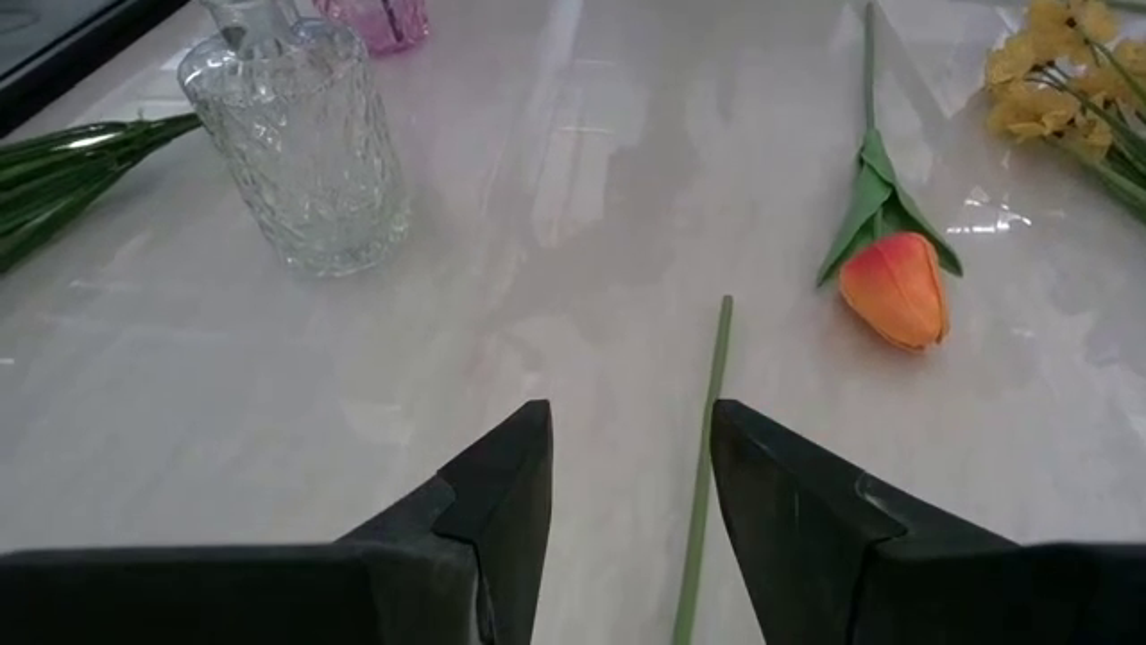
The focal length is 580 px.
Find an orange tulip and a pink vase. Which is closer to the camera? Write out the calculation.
Orange tulip: pixel (889, 276), depth ≈ 20.9 cm
Pink vase: pixel (387, 27), depth ≈ 38.1 cm
Comparison: 20.9 < 38.1
Answer: orange tulip
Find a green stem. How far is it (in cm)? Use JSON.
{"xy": [693, 554], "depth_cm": 17.4}
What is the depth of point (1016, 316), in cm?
23.3
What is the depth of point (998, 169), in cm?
29.5
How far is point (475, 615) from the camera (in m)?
0.058
